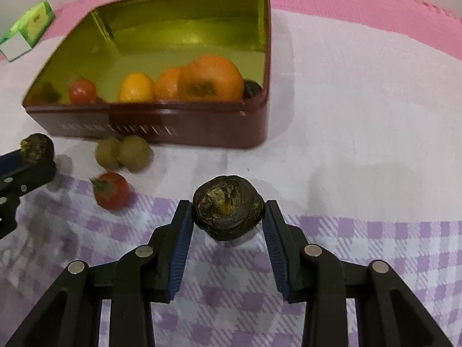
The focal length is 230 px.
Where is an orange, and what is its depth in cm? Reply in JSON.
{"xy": [210, 77], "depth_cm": 13.0}
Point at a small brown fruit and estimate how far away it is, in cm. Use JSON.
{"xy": [134, 151], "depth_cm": 16.1}
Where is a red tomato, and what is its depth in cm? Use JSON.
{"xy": [111, 188], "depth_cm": 14.0}
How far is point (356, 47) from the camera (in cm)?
21.6
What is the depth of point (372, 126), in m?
0.17
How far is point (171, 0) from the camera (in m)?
0.24
